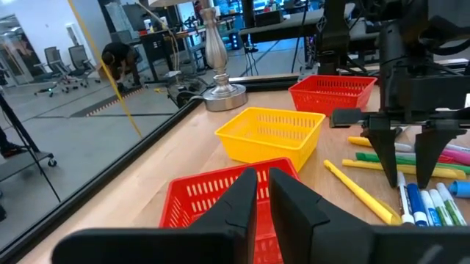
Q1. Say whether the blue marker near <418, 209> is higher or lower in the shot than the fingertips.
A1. The blue marker near <418, 209> is lower in the shot.

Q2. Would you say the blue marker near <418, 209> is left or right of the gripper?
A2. Right for the blue marker near <418, 209>.

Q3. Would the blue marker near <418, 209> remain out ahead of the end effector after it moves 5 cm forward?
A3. yes

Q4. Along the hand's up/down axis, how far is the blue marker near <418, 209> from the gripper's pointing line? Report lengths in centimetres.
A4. Target offset 11 cm down.

